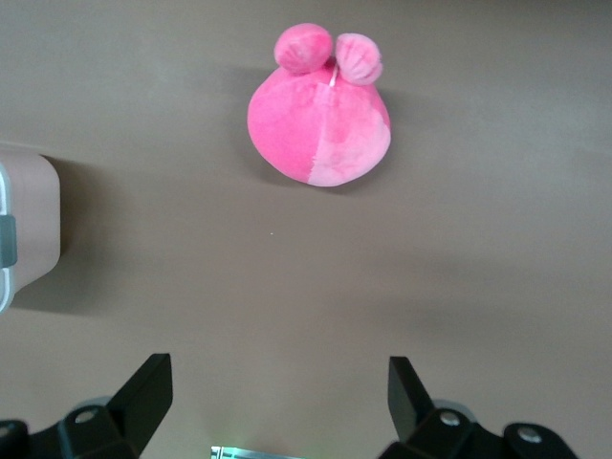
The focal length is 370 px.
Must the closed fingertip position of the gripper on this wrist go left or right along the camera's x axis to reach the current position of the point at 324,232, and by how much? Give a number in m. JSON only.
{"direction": "right", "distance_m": 0.036}

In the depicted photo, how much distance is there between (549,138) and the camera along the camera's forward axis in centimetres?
55.3

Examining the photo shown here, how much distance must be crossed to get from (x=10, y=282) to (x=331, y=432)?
552 mm

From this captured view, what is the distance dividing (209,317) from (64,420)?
0.52 m

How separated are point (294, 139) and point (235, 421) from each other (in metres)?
0.52

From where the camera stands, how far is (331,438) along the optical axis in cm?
66.9

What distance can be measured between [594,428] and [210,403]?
68.8cm

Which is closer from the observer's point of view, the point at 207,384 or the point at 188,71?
the point at 188,71

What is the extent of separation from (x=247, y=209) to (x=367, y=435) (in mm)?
461

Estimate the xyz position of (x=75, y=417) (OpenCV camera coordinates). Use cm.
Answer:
(-7.6, 6.0, 11.9)

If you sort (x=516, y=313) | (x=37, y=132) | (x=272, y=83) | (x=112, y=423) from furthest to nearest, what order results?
(x=516, y=313), (x=37, y=132), (x=272, y=83), (x=112, y=423)

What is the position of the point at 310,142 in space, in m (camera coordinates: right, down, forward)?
(0.002, -0.103, 0.430)

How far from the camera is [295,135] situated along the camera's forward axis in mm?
433

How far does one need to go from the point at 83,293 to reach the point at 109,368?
0.14m

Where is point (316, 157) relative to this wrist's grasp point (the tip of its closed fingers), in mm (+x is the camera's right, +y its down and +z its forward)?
(21, -147, 275)

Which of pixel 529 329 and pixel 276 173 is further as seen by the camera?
pixel 529 329

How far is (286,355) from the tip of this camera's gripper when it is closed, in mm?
496

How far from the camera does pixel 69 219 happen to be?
0.59 metres

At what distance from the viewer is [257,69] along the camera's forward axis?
1.762 feet

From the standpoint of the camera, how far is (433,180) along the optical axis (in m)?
0.57

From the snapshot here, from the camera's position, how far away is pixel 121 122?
0.55 m

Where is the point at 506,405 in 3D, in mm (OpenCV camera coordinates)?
(351, 311, 651)

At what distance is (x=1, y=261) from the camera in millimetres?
425

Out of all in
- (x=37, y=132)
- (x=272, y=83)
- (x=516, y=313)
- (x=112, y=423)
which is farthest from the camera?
(x=516, y=313)

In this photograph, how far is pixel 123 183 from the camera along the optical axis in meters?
0.57

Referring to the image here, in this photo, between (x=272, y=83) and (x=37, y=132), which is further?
(x=37, y=132)

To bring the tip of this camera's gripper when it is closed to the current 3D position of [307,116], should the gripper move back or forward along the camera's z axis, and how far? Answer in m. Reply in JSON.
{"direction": "forward", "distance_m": 0.255}
